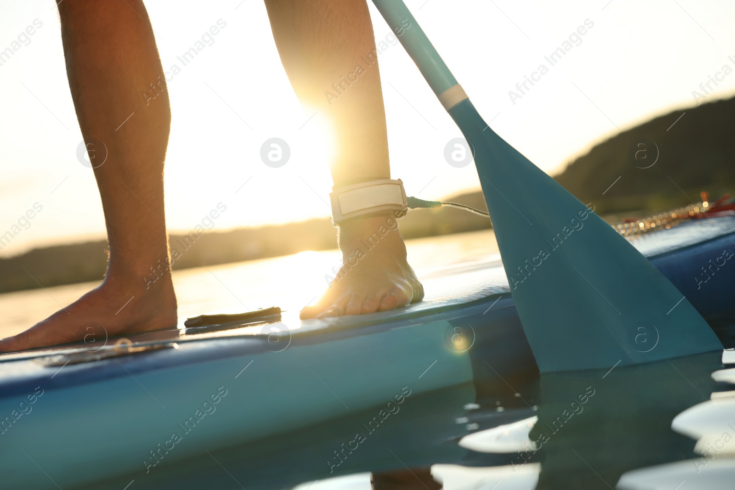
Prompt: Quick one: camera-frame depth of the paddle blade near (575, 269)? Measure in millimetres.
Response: 774 millimetres.

